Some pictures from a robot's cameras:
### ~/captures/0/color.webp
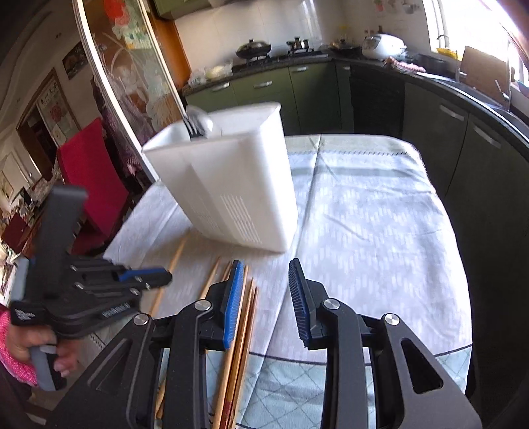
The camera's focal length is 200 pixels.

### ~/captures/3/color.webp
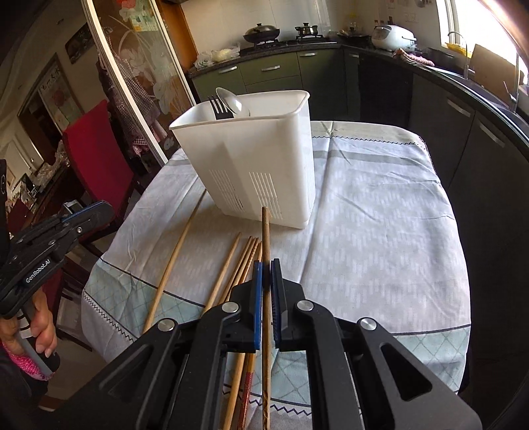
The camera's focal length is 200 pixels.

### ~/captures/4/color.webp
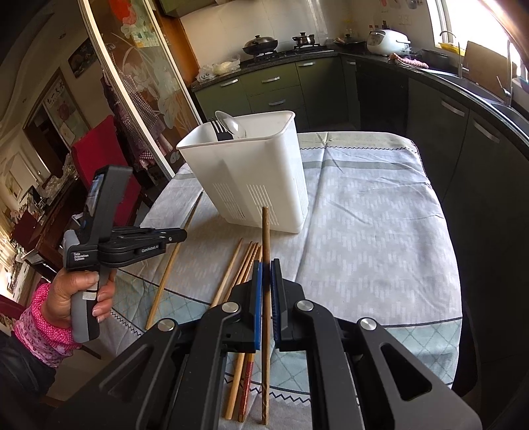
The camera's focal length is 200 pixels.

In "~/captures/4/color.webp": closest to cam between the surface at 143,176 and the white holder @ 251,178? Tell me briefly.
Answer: It's the white holder @ 251,178.
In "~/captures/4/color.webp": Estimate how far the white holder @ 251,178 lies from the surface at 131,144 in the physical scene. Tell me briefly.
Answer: About 1.273 m apart.
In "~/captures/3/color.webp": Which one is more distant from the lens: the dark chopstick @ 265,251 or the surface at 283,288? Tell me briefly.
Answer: The dark chopstick @ 265,251.
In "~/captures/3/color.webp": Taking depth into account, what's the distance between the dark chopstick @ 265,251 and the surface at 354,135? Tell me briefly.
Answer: Roughly 0.349 m in a straight line.
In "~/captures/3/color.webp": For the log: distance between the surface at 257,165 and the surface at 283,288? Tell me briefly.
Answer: Just about 0.129 m.
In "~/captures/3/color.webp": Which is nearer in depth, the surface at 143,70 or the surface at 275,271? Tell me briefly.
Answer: That would be the surface at 275,271.
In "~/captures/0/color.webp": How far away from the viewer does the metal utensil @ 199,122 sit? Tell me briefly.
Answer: About 0.192 m from the camera.
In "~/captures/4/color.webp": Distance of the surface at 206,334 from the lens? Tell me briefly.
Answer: About 0.062 m from the camera.
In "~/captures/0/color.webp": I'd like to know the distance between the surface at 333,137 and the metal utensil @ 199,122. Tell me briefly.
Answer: Looks like 0.311 m.
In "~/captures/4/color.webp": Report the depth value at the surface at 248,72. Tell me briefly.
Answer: 1.323 m.
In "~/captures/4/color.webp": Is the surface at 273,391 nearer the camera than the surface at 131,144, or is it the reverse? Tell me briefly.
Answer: The surface at 273,391, by the look of it.
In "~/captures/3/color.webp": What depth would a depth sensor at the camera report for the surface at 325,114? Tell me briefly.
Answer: About 1.643 m from the camera.
